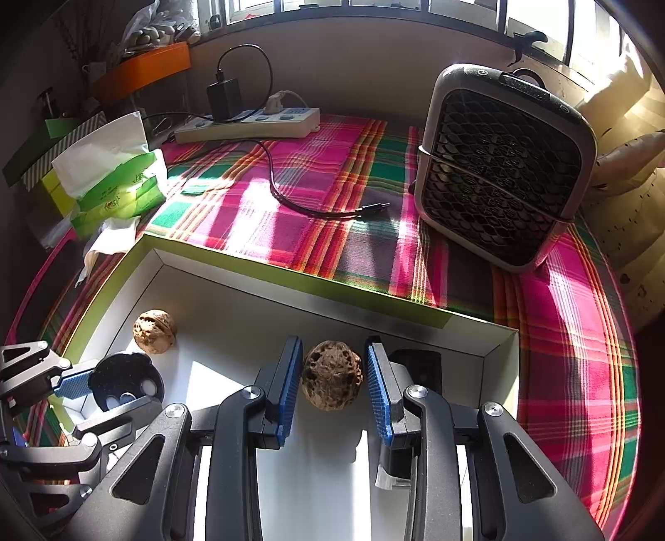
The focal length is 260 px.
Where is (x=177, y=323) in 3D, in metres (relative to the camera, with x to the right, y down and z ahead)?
(-0.098, 0.029, 0.143)

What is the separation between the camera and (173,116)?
0.43 m

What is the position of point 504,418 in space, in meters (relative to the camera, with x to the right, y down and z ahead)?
(0.055, 0.044, 0.058)

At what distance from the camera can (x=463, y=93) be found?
103mm

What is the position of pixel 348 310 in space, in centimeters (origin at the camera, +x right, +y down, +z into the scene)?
(0.9, 1.6, 13.1)

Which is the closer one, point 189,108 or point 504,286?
point 504,286

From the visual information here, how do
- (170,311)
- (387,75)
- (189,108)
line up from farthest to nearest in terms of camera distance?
(189,108), (387,75), (170,311)

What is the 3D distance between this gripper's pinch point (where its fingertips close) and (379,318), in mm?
29

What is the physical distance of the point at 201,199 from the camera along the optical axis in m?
0.23

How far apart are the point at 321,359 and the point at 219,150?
0.33 meters

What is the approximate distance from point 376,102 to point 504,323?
426 mm

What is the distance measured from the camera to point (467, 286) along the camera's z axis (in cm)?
15.8

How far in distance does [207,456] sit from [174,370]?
0.179 feet

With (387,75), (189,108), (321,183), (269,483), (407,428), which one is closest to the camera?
(407,428)

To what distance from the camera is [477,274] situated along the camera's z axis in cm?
16.3

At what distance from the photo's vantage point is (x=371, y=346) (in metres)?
0.11

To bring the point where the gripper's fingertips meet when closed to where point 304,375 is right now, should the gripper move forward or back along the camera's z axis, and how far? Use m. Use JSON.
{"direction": "back", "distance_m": 0.021}

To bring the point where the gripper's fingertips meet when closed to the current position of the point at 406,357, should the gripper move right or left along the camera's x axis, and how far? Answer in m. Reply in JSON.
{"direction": "right", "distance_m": 0.035}

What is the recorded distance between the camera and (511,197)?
0.398 ft

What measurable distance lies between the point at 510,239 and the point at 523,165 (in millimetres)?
51

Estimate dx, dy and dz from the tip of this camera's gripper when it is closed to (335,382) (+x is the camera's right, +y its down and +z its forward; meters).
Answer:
(0.001, 0.007, -0.027)

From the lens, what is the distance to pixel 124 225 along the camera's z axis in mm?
194

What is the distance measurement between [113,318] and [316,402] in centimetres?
15.2

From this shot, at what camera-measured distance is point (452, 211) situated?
0.16 meters

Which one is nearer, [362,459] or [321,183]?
[362,459]

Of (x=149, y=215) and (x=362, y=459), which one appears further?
(x=149, y=215)

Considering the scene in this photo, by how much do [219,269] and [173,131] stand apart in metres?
0.49
